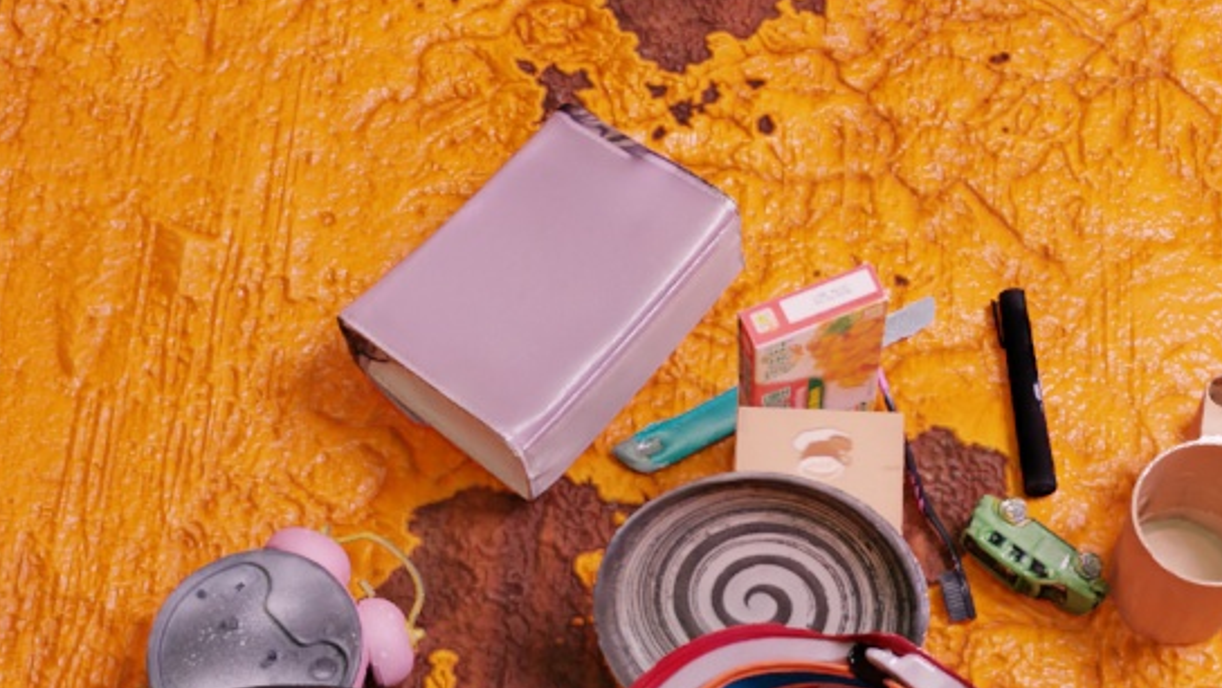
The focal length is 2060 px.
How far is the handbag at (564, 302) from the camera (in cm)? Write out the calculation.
Opposite edges: (670, 160), (427, 426)
Physical size ≈ 20.8 cm
Size in pixels = sqrt((670 - 427)^2 + (426 - 160)^2) = 360 px
Distance from the camera = focal length * physical size / size in pixels = 2060 * 20.8 / 360 = 119.0 cm
